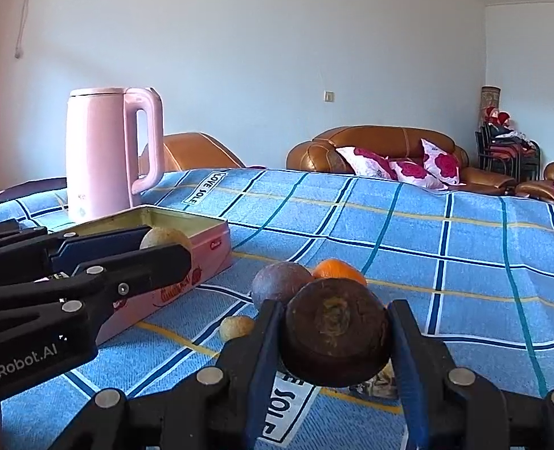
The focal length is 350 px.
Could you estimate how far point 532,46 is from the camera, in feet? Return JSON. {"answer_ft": 9.9}
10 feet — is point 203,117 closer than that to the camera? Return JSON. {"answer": true}
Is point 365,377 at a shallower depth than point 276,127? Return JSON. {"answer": true}
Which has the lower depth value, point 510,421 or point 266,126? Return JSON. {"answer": "point 510,421"}
